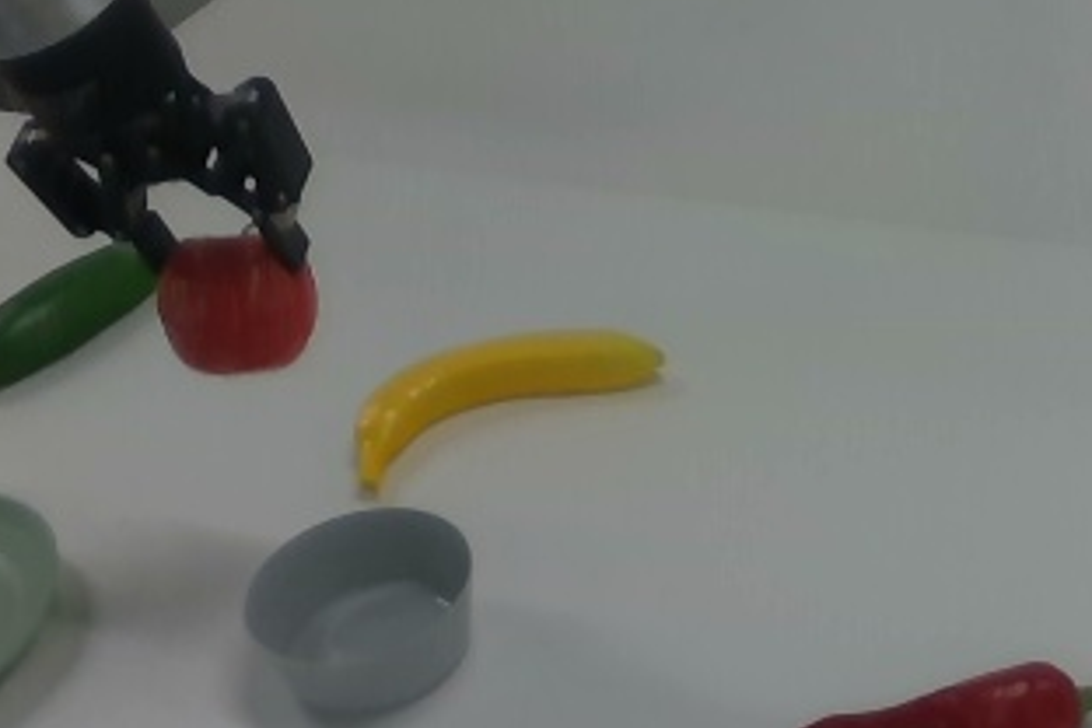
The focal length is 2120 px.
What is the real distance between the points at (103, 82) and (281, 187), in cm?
10.1
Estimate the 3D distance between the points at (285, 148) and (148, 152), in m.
0.07
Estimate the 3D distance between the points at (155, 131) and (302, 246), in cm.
9.5
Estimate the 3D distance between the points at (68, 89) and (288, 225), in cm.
13.5
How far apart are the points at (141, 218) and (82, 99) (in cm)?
11.8
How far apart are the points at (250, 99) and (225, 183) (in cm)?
4.9
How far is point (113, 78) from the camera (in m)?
0.96
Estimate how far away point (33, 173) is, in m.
1.04
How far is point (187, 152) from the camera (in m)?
1.01
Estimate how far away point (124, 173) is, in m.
1.02
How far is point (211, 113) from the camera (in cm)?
100.2
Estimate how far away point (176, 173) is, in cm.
101.7
